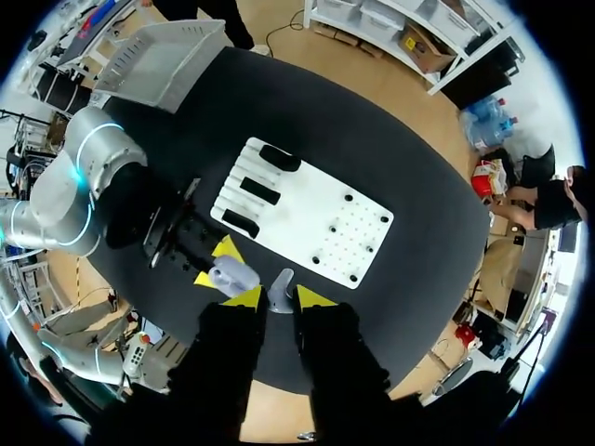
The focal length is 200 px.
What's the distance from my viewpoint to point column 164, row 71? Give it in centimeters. 31.9 centimeters
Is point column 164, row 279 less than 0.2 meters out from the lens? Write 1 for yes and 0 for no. 0
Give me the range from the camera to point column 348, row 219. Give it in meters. 0.326 meters
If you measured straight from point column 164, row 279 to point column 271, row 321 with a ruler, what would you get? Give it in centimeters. 23.7 centimeters
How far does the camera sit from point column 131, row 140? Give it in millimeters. 189 millimeters
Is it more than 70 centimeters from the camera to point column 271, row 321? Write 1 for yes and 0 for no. 0
